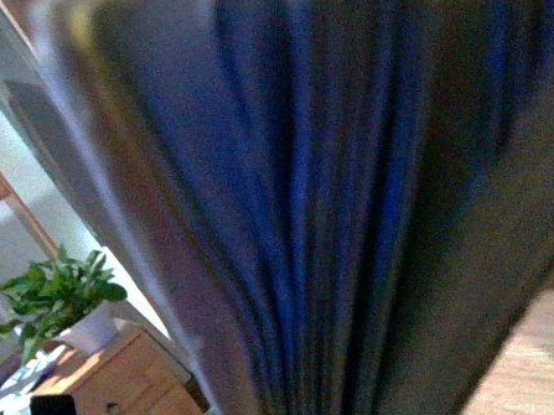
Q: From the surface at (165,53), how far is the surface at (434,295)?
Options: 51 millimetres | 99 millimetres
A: 51 millimetres
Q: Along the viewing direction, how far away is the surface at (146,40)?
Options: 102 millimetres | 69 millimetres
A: 69 millimetres
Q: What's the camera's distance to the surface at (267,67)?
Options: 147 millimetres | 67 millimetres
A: 67 millimetres
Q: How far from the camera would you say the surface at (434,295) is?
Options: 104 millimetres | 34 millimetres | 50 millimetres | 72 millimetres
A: 72 millimetres
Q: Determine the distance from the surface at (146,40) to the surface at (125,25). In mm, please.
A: 4 millimetres.
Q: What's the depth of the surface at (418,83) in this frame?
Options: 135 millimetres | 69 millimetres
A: 69 millimetres
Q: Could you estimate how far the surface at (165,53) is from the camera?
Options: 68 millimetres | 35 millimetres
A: 68 millimetres
